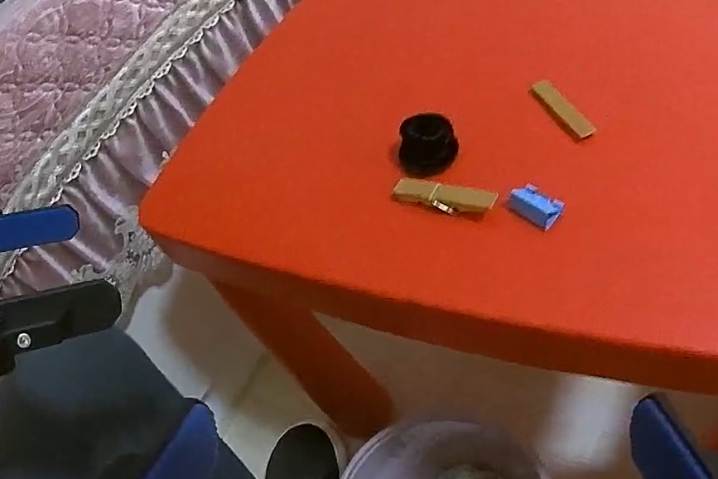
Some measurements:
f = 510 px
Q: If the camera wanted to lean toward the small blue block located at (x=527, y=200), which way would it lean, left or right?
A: right
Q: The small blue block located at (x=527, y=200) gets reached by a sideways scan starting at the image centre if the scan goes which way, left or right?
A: right
